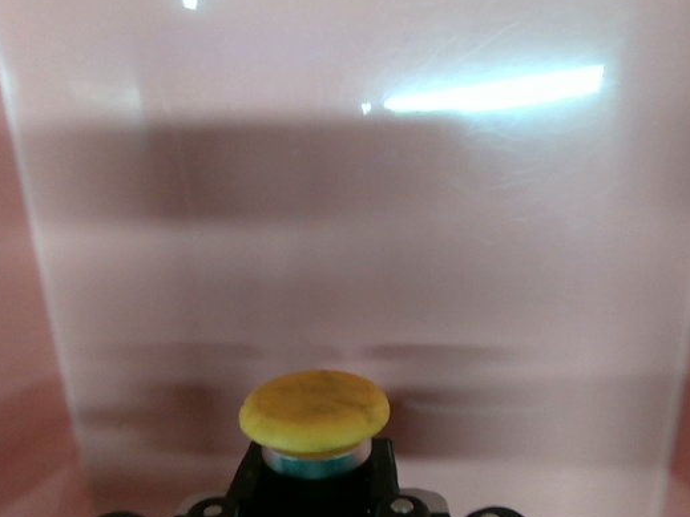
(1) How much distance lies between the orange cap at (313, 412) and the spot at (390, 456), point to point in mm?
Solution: Somewhere around 32 mm.
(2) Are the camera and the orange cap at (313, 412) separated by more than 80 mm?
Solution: yes
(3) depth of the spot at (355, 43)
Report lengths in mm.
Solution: Roughly 148 mm.
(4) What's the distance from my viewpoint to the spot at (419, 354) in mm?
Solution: The spot at (419, 354) sits about 172 mm away.
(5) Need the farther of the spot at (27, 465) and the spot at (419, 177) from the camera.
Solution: The spot at (27, 465) is further away.
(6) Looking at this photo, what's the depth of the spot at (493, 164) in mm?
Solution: Roughly 153 mm from the viewpoint.
